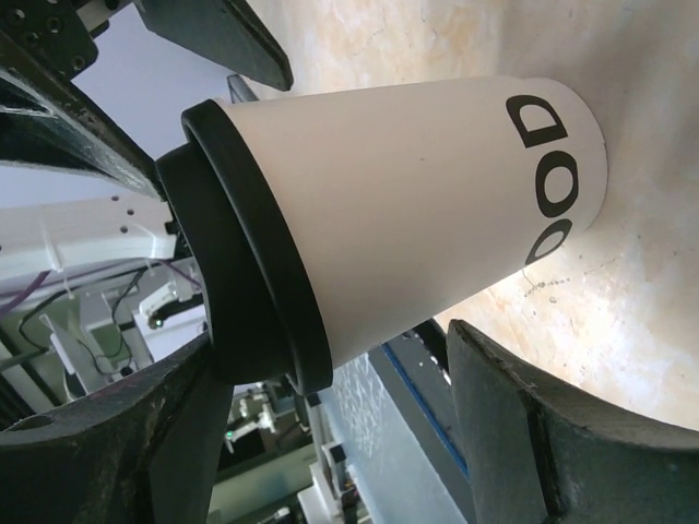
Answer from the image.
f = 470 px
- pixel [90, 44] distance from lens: 7.1 inches
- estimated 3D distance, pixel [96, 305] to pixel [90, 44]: 33.3 inches
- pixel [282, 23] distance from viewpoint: 16.3 inches
